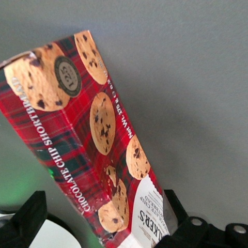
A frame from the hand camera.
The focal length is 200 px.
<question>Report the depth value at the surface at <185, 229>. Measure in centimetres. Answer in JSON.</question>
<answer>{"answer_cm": 9.7}</answer>
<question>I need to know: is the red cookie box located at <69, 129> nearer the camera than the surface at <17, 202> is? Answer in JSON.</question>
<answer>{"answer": true}</answer>
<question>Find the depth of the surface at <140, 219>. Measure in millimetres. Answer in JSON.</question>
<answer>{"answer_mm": 174}</answer>
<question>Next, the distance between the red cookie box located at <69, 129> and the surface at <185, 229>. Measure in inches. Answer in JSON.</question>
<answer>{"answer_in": 3.1}</answer>
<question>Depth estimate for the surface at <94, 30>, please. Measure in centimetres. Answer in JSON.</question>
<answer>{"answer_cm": 16.4}</answer>
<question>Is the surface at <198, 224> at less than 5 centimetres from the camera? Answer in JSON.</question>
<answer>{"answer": false}</answer>
